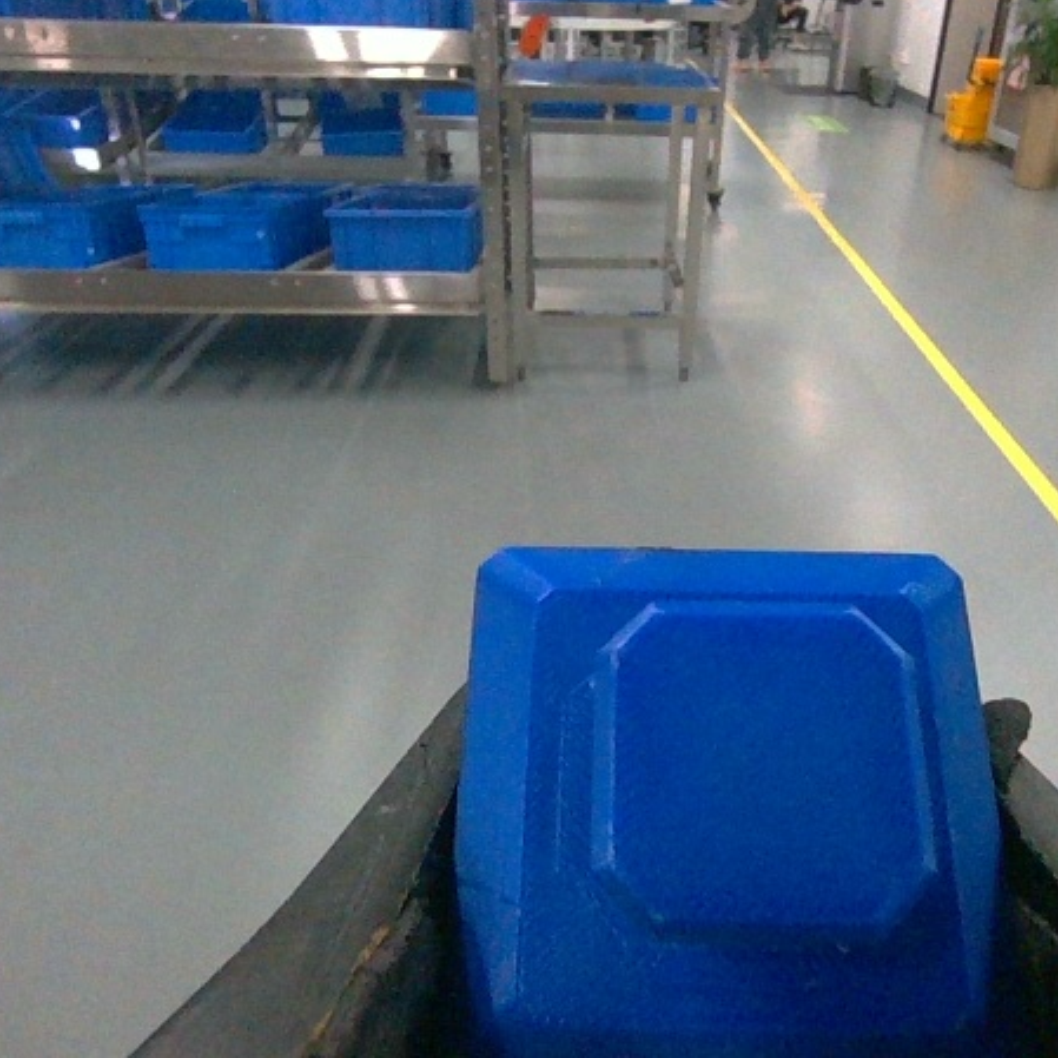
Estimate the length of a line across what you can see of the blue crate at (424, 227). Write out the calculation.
Real size ≈ 35.1 cm
Edges: (331, 227), (479, 227)
Apparent size = 479 − 331 = 148 px
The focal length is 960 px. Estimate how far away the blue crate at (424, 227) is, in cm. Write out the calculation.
Distance = focal length × real size / apparent size = 960 × 35.1 / 148 = 227.7 cm
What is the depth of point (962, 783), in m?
0.073
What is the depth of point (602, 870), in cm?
6.6
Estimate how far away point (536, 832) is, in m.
0.068
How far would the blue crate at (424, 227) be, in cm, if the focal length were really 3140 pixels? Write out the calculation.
Distance = focal length × real size / apparent size = 3140 × 35.1 / 148 = 744.7 cm
